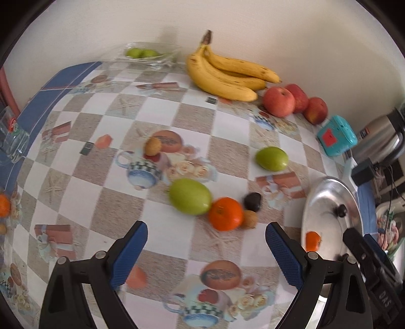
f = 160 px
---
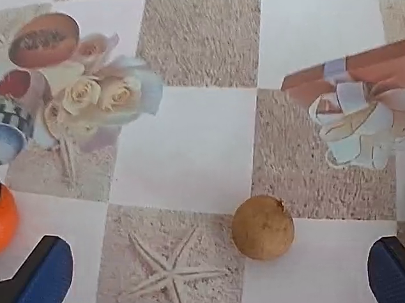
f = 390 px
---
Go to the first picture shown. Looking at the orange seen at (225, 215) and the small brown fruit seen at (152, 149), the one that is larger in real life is the orange.
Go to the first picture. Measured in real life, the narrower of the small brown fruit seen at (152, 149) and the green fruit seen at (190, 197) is the small brown fruit.
